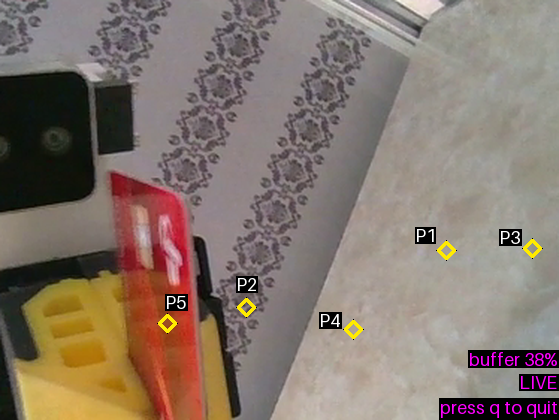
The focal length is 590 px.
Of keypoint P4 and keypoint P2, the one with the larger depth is keypoint P2.
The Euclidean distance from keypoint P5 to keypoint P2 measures 26.8 in.
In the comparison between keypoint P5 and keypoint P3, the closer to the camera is keypoint P5.
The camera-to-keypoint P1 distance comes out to 20.9 in.
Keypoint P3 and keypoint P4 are 8.9 in apart.
